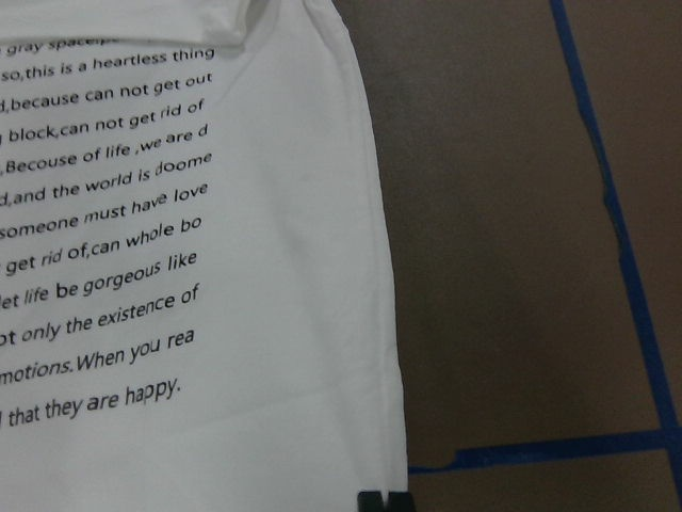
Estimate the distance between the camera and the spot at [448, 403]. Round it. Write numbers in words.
Twenty-seven centimetres
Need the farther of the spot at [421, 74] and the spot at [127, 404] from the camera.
The spot at [421, 74]
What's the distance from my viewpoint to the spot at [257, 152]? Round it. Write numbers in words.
Twenty-eight centimetres
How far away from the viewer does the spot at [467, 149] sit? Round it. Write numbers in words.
Thirty-two centimetres
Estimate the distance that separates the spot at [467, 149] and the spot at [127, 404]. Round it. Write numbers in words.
Twenty-five centimetres
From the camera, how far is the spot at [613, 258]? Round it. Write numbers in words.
Thirty centimetres
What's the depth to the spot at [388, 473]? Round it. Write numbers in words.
Twenty centimetres
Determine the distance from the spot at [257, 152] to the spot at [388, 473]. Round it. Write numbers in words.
Eighteen centimetres
